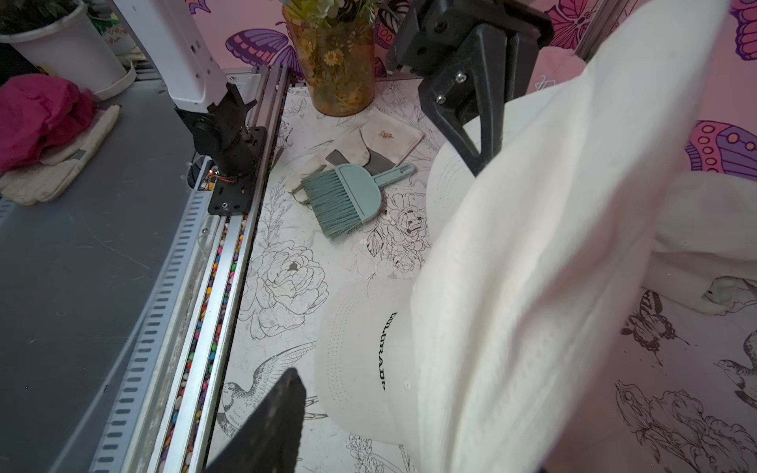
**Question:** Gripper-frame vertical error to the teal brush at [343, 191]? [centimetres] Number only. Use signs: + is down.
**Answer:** 5.5

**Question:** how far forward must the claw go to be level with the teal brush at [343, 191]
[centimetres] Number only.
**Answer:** 36.9

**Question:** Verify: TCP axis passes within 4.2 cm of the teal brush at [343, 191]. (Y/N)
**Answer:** N

